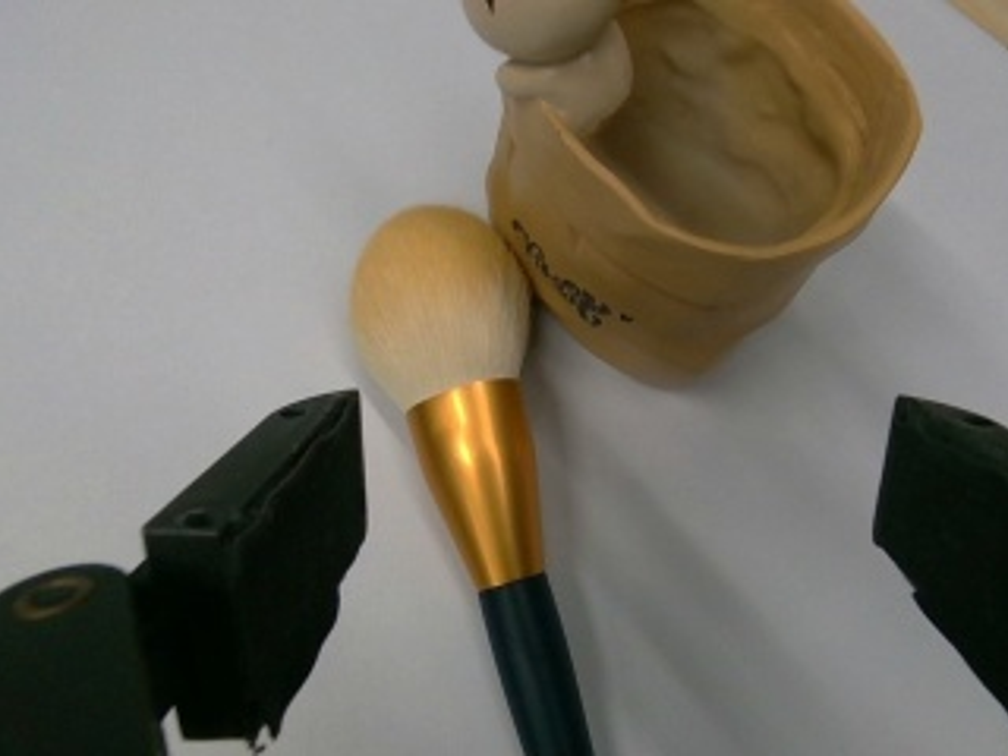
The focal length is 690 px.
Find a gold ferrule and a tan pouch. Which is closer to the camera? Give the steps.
Gold ferrule: at (467, 423), depth ≈ 15.8 cm
Tan pouch: at (748, 174), depth ≈ 18.3 cm
Compare the depths: 15.8 < 18.3
Answer: gold ferrule
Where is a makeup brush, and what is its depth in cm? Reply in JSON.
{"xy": [439, 291], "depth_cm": 15.8}
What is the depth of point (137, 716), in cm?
4.9
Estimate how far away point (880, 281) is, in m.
0.198
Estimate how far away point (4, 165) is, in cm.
20.2
